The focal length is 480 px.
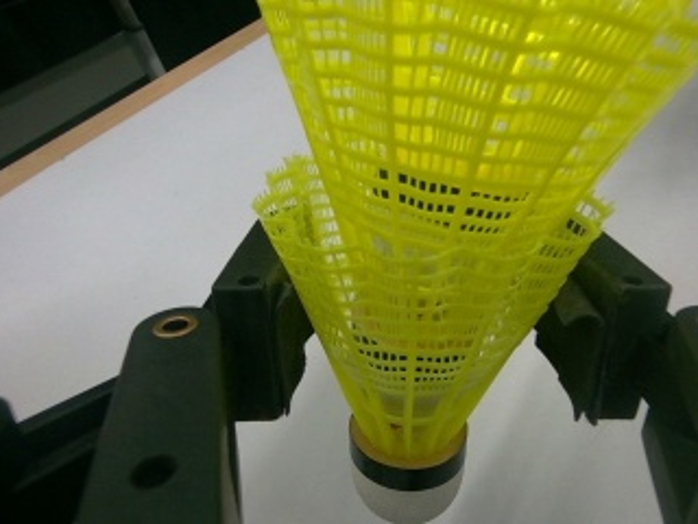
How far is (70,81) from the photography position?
1591mm

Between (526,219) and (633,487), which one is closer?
(526,219)

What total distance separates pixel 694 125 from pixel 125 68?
1.850 m

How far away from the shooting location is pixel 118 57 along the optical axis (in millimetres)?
1675

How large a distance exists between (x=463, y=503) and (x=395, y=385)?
0.084m

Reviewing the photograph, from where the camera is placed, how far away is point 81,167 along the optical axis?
359 millimetres

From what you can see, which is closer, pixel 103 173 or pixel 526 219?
pixel 526 219

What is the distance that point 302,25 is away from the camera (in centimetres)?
5.7

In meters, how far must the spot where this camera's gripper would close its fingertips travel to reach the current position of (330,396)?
0.087

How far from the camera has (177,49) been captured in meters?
1.965

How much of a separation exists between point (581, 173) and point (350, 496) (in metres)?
0.128

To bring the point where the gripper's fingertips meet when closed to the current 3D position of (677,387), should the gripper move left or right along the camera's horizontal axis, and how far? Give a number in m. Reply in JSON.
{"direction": "right", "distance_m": 0.032}

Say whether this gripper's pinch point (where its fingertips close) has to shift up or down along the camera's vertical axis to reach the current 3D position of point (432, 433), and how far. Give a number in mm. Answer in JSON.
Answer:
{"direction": "down", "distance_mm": 30}

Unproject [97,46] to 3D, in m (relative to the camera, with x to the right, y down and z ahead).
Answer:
(-0.841, -0.721, 1.651)

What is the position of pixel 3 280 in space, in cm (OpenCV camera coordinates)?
(-19.1, 1.0, 27.7)

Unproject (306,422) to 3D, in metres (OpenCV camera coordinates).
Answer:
(-0.015, 0.058, 0.173)

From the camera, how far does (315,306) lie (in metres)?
0.082

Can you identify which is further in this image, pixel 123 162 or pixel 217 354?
pixel 123 162

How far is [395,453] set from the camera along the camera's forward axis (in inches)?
3.55

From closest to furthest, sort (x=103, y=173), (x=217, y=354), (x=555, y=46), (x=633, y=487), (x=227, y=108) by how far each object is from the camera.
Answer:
1. (x=555, y=46)
2. (x=217, y=354)
3. (x=633, y=487)
4. (x=103, y=173)
5. (x=227, y=108)

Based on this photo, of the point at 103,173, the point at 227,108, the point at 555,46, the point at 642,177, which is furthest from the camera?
the point at 227,108

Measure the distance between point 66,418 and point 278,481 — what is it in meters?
0.104

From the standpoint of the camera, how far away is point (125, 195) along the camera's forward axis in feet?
1.040

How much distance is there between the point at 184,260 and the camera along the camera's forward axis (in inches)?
10.03

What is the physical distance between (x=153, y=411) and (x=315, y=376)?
0.129 m

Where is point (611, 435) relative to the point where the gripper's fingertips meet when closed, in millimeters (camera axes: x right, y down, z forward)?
(66, 54, 34)
